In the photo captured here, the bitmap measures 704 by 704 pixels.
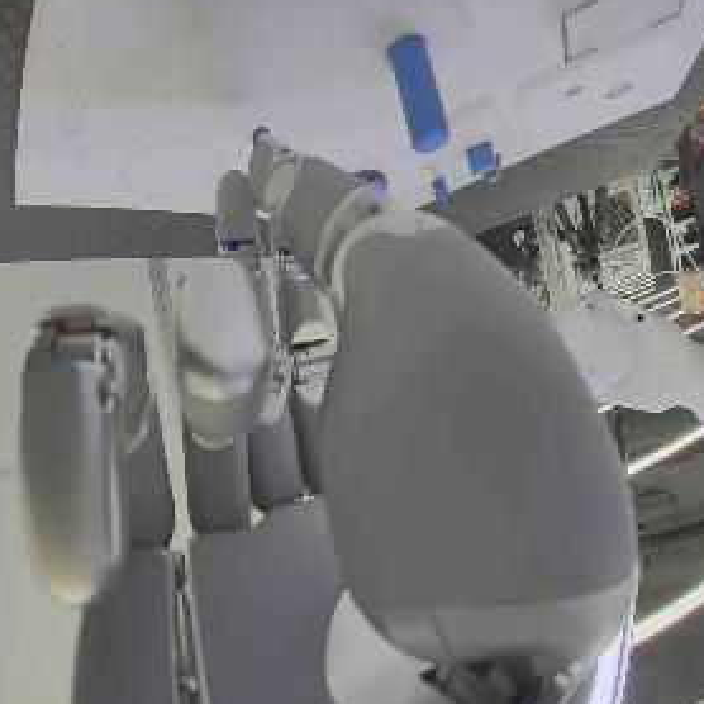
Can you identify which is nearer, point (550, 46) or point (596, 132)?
point (550, 46)

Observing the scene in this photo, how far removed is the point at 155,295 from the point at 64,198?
899mm

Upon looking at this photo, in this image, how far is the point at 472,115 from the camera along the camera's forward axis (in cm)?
19.6

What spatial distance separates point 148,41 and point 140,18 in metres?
0.010

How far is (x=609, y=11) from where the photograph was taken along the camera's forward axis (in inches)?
3.61

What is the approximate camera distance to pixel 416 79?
0.113 meters

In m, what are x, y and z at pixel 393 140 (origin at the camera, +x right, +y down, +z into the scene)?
(0.029, -0.119, 0.220)

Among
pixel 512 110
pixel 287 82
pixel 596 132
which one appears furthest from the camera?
pixel 596 132

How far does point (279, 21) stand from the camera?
9.7 centimetres

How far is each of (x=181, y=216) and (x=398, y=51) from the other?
212 mm

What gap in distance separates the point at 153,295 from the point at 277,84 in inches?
39.60

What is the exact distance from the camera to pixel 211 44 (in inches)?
3.89

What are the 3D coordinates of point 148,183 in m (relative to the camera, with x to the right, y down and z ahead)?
(-0.133, -0.083, 0.186)

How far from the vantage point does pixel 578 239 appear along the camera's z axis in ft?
2.315

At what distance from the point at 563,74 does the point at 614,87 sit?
68 mm

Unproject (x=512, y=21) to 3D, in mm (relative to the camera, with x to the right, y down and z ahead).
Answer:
(75, -121, 116)

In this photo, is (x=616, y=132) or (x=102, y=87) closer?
(x=102, y=87)

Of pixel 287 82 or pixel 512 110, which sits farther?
pixel 512 110

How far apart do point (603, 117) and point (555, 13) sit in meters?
0.202

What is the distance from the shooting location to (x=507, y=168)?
345mm

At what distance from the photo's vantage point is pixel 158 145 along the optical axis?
6.02 inches

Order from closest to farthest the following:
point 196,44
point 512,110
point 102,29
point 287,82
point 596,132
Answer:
point 102,29 < point 196,44 < point 287,82 < point 512,110 < point 596,132

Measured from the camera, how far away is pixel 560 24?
102 millimetres
